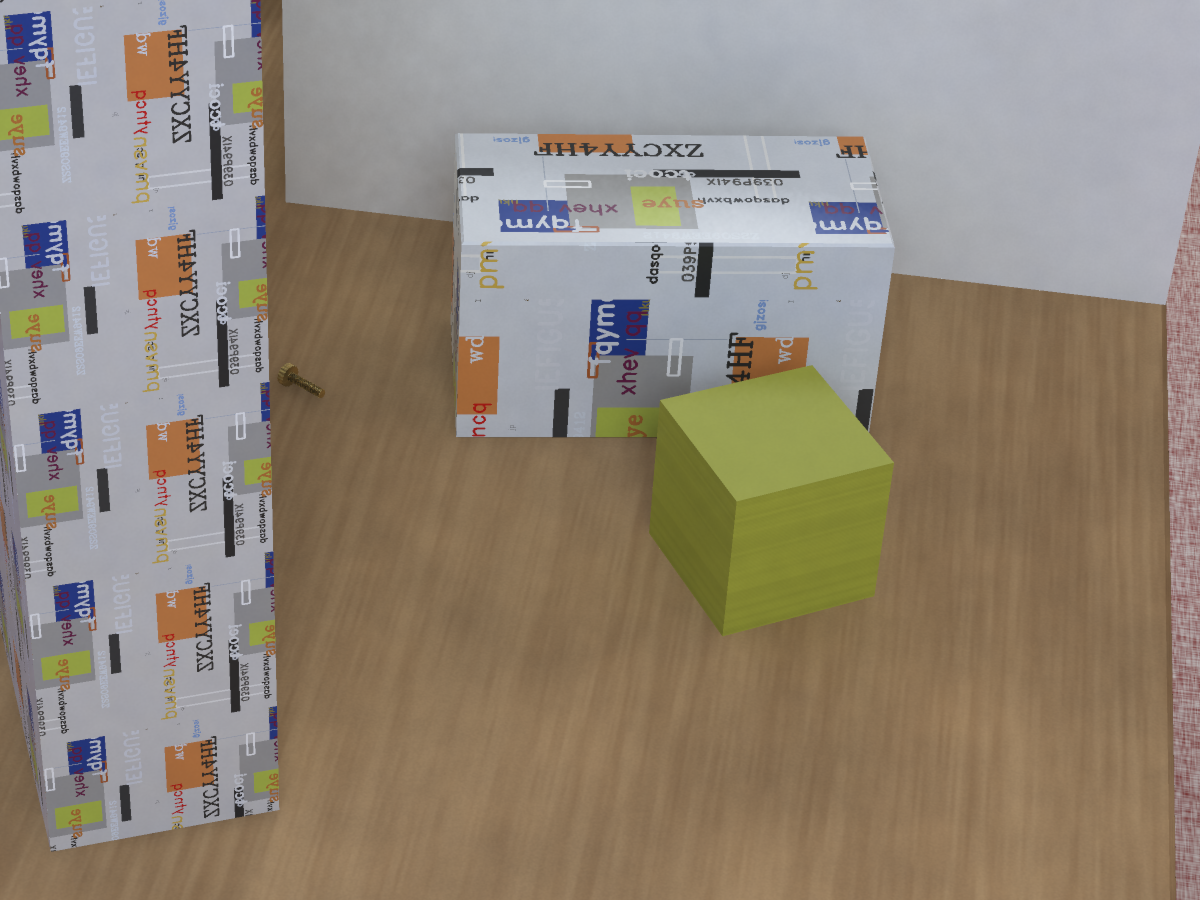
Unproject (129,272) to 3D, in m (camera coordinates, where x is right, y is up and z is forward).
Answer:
(-0.104, 0.039, 0.623)

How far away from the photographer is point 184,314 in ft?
2.079

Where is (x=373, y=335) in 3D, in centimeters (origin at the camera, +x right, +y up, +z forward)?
(-7.3, 3.7, 90.8)

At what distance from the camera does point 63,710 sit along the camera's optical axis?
694 mm

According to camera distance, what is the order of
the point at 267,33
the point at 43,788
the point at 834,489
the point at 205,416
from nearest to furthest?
the point at 205,416 < the point at 43,788 < the point at 834,489 < the point at 267,33

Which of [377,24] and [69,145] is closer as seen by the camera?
[69,145]

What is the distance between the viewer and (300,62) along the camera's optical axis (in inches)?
36.74

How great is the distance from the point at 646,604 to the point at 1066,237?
0.220 m

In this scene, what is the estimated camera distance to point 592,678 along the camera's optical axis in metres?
0.785

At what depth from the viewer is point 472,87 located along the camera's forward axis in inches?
36.63

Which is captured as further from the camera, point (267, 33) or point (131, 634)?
point (267, 33)

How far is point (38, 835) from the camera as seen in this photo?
727 millimetres

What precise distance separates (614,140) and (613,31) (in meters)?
0.055

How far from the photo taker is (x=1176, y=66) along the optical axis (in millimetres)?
892

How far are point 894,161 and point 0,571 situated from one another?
336mm

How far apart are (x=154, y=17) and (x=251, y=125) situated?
0.035 metres

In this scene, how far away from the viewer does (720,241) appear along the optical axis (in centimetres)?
83.1
